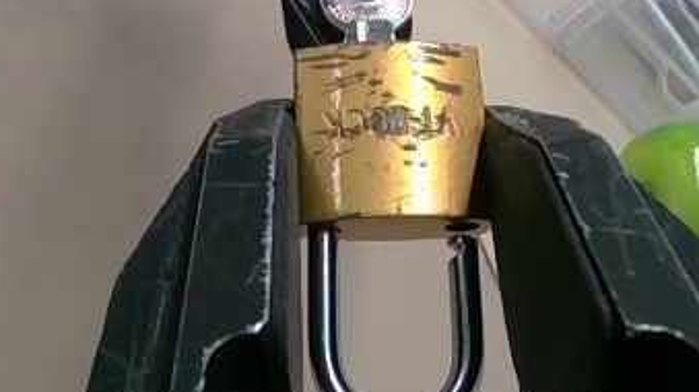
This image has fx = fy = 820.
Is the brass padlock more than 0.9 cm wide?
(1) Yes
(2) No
1
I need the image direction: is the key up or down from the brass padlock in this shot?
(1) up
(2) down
1
